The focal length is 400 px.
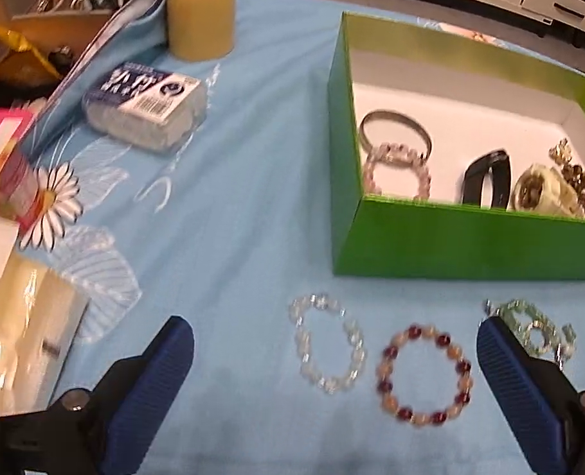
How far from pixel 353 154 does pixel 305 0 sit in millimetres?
360

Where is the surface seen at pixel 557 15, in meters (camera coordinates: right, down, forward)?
(1.397, -1.183, 1.509)

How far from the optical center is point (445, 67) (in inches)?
12.62

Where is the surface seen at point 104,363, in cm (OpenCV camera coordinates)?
(-10.2, 6.8, 18.8)

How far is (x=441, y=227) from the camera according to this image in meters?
0.19

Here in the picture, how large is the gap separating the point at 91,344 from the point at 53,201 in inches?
4.29

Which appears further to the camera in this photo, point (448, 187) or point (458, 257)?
point (448, 187)

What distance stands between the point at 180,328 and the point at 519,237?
0.18 m

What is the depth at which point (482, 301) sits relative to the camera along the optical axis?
231mm

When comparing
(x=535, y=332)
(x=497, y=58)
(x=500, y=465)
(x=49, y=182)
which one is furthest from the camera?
(x=497, y=58)

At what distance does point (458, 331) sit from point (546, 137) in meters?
0.26

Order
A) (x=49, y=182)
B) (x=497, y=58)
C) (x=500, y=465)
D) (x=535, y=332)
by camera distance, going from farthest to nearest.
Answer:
(x=497, y=58) > (x=49, y=182) > (x=535, y=332) > (x=500, y=465)

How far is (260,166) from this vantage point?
275mm

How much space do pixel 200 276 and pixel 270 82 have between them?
19.7cm

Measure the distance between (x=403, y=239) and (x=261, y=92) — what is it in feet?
0.65

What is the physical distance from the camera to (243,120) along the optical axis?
11.85 inches

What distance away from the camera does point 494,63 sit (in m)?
0.31

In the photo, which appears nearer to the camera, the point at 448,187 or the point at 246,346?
the point at 246,346

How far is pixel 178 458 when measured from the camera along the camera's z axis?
0.17 m

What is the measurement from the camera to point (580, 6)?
1.43m

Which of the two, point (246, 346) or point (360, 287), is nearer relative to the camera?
point (246, 346)

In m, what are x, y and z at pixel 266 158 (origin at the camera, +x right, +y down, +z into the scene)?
(-0.019, -0.056, 0.280)

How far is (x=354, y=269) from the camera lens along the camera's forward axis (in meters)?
0.23
